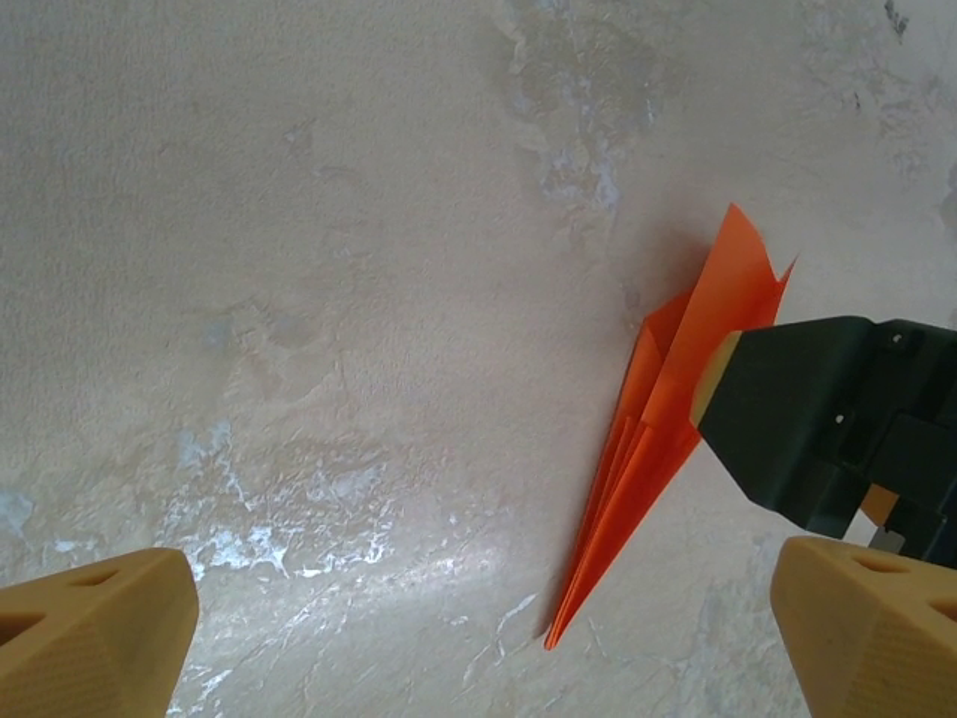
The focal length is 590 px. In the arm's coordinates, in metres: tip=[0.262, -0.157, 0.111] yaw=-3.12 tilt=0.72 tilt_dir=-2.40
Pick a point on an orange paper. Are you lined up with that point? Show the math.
Orange paper: at (736, 295)
Going straight down, the gripper lands at: (299, 466)
Gap right in the picture ≈ 0.191 m
Gap up in the picture ≈ 0.061 m
Picture right, in the arm's axes = (cos(yaw), sin(yaw)) = (cos(-3.12), sin(-3.12)) = (-1.000, -0.022)
Picture up, in the arm's axes = (-sin(yaw), cos(yaw)) = (0.022, -1.000)
Move = gap right · picture right + gap up · picture up = 0.191 · (-1.000, -0.022) + 0.061 · (0.022, -1.000) = (-0.190, -0.065) m
New position = tip + move = (0.262, -0.157) + (-0.190, -0.065) = (0.072, -0.222) m
Length of the move = √((-0.190)² + (-0.065)²) = 0.201 m
Lined up (within 0.02 m)? 0.201 ≥ 0.02, so no
